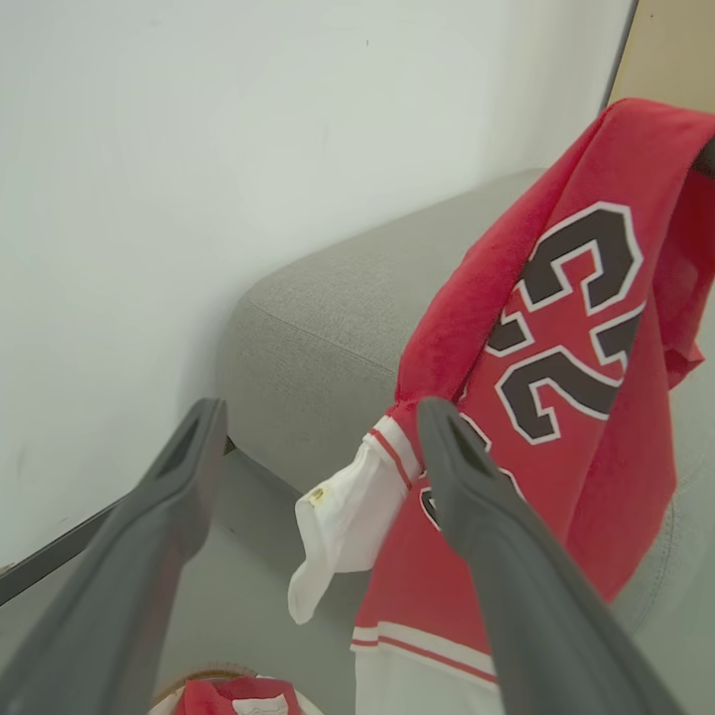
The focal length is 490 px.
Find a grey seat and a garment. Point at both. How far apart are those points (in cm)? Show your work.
Grey seat: pixel (325, 319), depth ≈ 54.6 cm
Garment: pixel (572, 284), depth ≈ 19.8 cm
Difference across the image ≈ 10.6 cm
Depth difference = 54.6 − 19.8 = 34.8 cm
Total distance = √(difference across the image² + depth difference²) = √(10.6² + 34.8²) = 36.4 cm
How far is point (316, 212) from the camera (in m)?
0.747
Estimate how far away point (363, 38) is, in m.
0.673
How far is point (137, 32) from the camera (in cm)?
45.3
